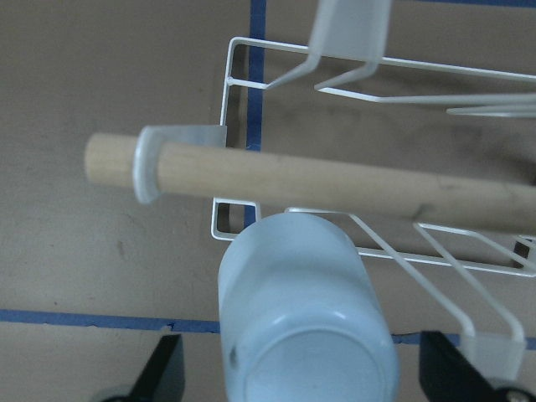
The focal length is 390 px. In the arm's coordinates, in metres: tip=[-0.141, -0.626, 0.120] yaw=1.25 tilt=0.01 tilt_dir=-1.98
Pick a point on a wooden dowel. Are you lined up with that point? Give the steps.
Wooden dowel: at (334, 180)
Where the gripper would land: (298, 341)
Error right in the image ≈ 0.007 m
Error up in the image ≈ 0.069 m
Image right, in the arm's axes = (cos(yaw), sin(yaw)) = (cos(1.25), sin(1.25)) = (0.315, 0.949)
Image up, in the arm's axes = (-sin(yaw), cos(yaw)) = (-0.949, 0.315)
Move = error right · image right + error up · image up = 0.007 · (0.315, 0.949) + 0.069 · (-0.949, 0.315) = (-0.063, 0.028) m
New position = tip + move = (-0.141, -0.626) + (-0.063, 0.028) = (-0.204, -0.598) m
Distance to move = √((-0.063)² + 0.028²) = 0.069 m
Lined up (within 0.02 m)? 0.069 ≥ 0.02, so no
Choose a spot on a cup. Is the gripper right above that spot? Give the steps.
Cup: at (306, 326)
Where the gripper would land: (298, 341)
Error right in the image ≈ 0.001 m
Error up in the image ≈ 0.023 m
Image right, in the arm's axes = (cos(yaw), sin(yaw)) = (cos(1.25), sin(1.25)) = (0.315, 0.949)
Image up, in the arm's axes = (-sin(yaw), cos(yaw)) = (-0.949, 0.315)
Move = error right · image right + error up · image up = 0.001 · (0.315, 0.949) + 0.023 · (-0.949, 0.315) = (-0.022, 0.008) m
New position = tip + move = (-0.141, -0.626) + (-0.022, 0.008) = (-0.163, -0.618) m
Distance to move = √((-0.022)² + 0.008²) = 0.023 m
Lined up (within 0.02 m)? 0.023 ≥ 0.02, so no
